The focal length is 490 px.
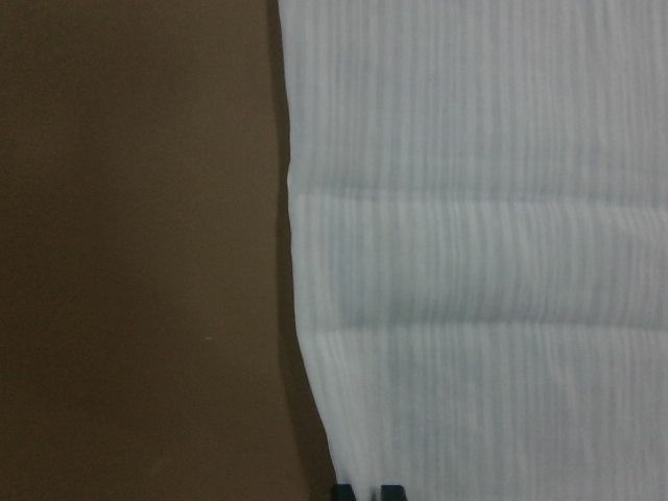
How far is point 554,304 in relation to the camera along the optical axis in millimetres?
162

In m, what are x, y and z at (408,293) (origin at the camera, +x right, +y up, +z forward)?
(0.024, -0.013, 0.156)

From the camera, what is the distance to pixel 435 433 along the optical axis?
158mm

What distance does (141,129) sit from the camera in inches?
6.17

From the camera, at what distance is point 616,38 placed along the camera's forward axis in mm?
168

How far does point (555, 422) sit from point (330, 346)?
8.0 cm

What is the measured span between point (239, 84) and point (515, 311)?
118 millimetres

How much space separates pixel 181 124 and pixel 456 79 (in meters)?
0.09

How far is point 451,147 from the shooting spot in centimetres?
16.2

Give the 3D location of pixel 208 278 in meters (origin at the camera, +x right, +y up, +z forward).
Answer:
(-0.041, -0.008, 0.156)

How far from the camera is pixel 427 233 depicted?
15.8cm

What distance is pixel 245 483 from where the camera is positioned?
0.15 meters

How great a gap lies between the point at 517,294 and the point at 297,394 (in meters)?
0.08

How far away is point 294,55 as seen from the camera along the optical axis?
0.525ft

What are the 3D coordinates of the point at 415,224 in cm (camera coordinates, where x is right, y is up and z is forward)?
(2.7, 0.9, 15.9)

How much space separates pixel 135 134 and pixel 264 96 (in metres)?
0.04

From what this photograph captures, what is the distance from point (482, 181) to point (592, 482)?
10.7cm

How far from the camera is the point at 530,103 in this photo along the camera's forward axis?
6.49 inches
